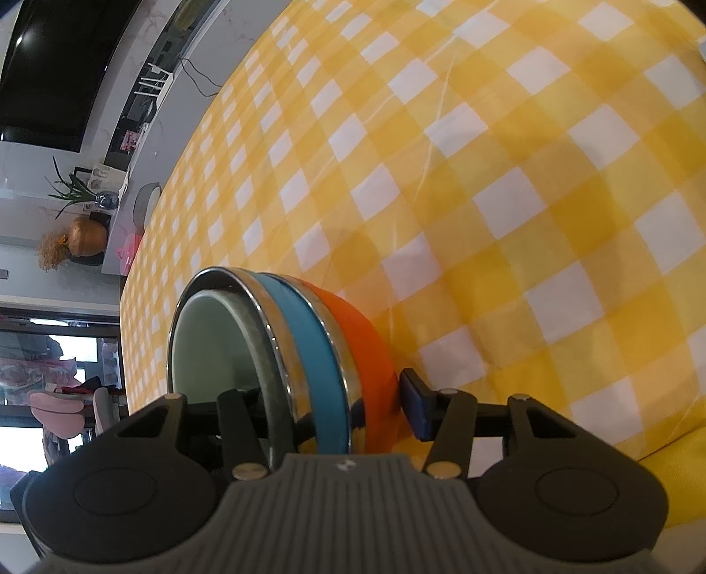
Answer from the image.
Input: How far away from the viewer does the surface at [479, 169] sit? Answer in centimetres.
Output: 15.5 cm
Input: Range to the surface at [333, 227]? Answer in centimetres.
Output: 22.2 cm
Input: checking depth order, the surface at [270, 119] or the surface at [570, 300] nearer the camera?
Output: the surface at [570, 300]
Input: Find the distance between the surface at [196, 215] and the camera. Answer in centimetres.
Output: 39.6 cm
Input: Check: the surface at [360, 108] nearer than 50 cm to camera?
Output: yes
